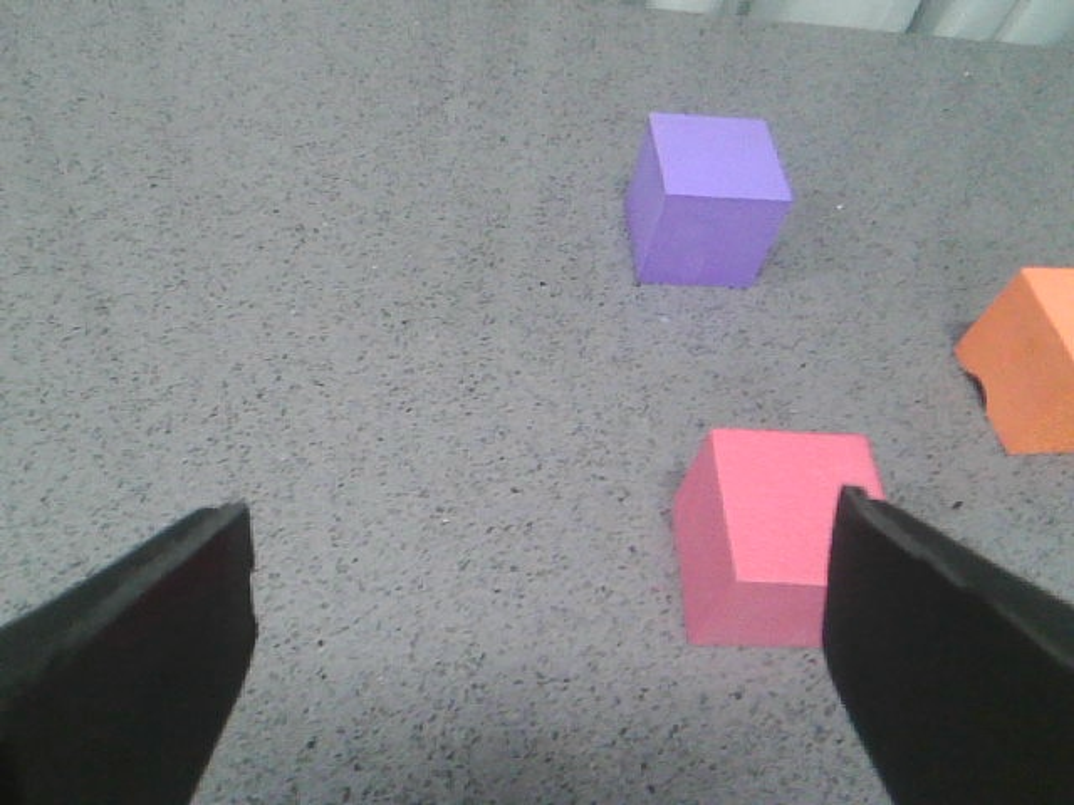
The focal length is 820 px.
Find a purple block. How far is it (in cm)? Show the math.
Location: (710, 192)
Endpoints: (703, 284), (714, 118)
Size in the image = √((714 - 703)² + (284 - 118)²) = 166 px
Actual size ≈ 8.2 cm
Distance from the camera = focal length · actual size / size in the image = 820 · 8.2 / 166 = 40.5 cm
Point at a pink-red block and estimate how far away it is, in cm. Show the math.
Location: (759, 493)
Endpoints: (772, 644), (780, 431)
Size in the image = √((780 - 772)² + (644 - 431)²) = 213 px
Actual size ≈ 7.9 cm
Distance from the camera = focal length · actual size / size in the image = 820 · 7.9 / 213 = 30.4 cm
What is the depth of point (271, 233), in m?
0.414
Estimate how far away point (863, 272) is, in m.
0.448
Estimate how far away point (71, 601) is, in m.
0.073
